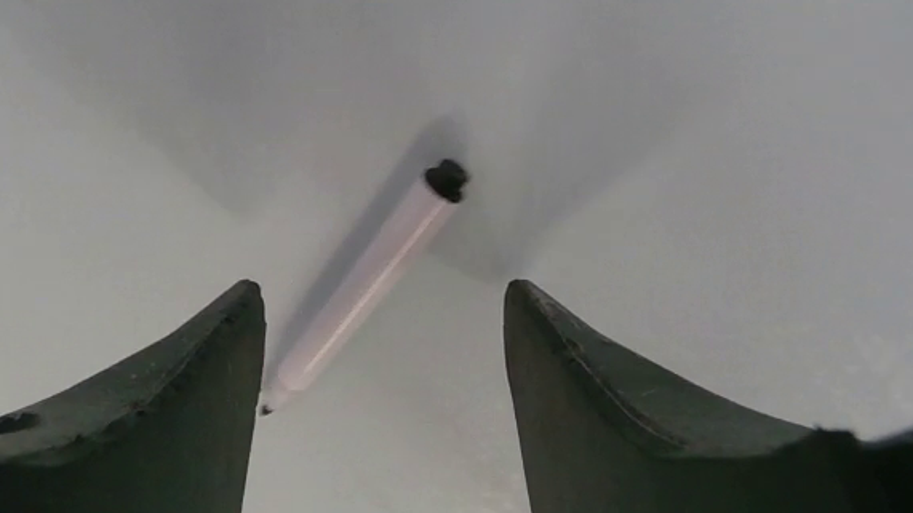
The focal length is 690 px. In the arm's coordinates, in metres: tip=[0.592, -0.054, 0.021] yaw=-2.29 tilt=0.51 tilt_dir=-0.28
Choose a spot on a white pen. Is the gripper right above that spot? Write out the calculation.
White pen: at (421, 214)
Where the gripper would land: (395, 264)
Error right in the picture: about 0.007 m
Error up in the picture: about 0.014 m
Picture right, in the arm's axes = (cos(yaw), sin(yaw)) = (cos(-2.29), sin(-2.29)) = (-0.659, -0.752)
Picture up, in the arm's axes = (-sin(yaw), cos(yaw)) = (0.752, -0.659)
Move = error right * picture right + error up * picture up = 0.007 * (-0.659, -0.752) + 0.014 * (0.752, -0.659) = (0.006, -0.014) m
New position = tip + move = (0.592, -0.054) + (0.006, -0.014) = (0.598, -0.068) m
Length of the move = sqrt(0.006^2 + (-0.014)^2) = 0.015 m
Lined up (within 0.02 m)? 0.015 < 0.02, so yes
